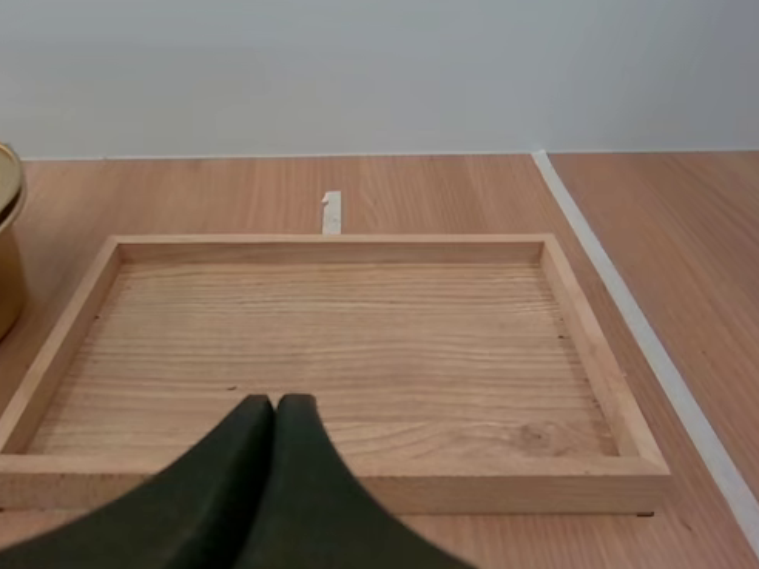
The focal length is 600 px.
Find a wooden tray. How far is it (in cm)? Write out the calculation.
Position in the image: (452, 353)
Edge pixels: (26, 373), (620, 373)
Span in pixels = 620 - 26 = 594 px
Actual span ≈ 26.1 cm
Depth = focal length · actual span / span in pixels = 600 · 26.1 / 594 = 26.4 cm
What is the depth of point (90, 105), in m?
0.462
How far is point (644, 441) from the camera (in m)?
0.230
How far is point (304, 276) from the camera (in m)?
0.342
